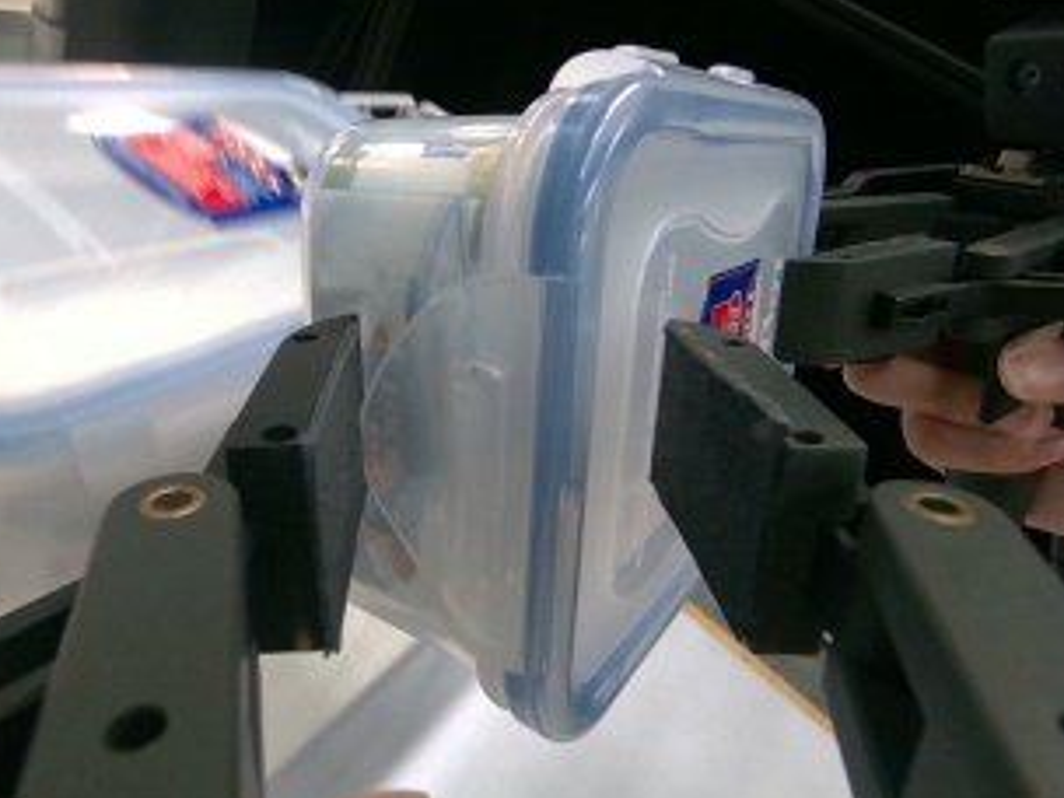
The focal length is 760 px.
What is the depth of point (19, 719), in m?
0.064
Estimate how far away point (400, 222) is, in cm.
11.7
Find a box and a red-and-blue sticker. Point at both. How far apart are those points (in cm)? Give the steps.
Box: at (519, 236), depth ≈ 10.0 cm
Red-and-blue sticker: at (197, 162), depth ≈ 19.2 cm
Gap in the image plane ≈ 8.4 cm
Depth gap = 19.2 - 10.0 = 9.2 cm
Total distance = √(gap in the image plane² + depth gap²) = √(8.4² + 9.2²) = 12.5 cm
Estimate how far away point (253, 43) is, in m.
1.627
